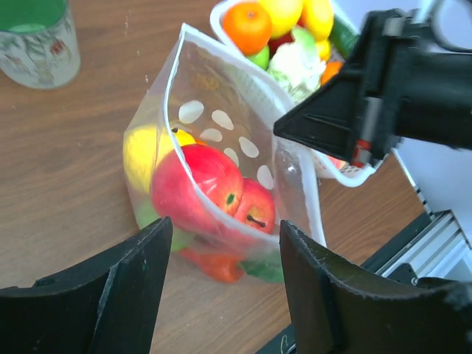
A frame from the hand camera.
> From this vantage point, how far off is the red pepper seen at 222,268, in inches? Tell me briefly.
Roughly 11.3 in from the viewpoint.
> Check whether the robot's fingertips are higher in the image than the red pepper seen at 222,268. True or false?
True.
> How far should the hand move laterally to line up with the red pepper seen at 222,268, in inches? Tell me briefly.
It's 0.4 in left.
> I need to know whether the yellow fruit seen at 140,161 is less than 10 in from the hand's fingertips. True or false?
true
